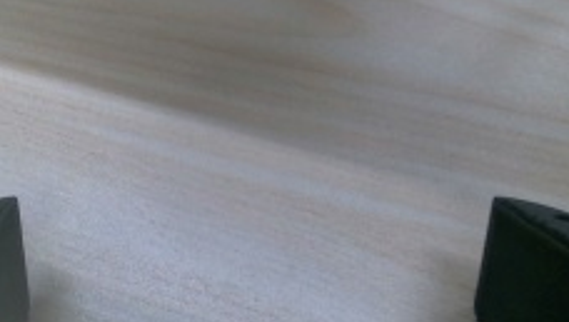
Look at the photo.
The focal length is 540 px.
Compared with the surface at 285,285, is the surface at 560,41 closer to the camera?
A: Yes
B: No
Answer:
B
how much deeper in the frame is the surface at 550,48 than the surface at 253,141
A: 2.4 cm
B: 1.3 cm
Answer:
A
whats closer to the camera the surface at 333,68 or the surface at 303,218
A: the surface at 333,68
B: the surface at 303,218
Answer:
B
Give me the depth of the surface at 388,18.
A: 31.2 cm
B: 62.5 cm
C: 15.6 cm
Answer:
C
Could you tell me how far apart the surface at 303,218 and the surface at 560,41 really are?
A: 8.8 cm
B: 6.2 cm
Answer:
A
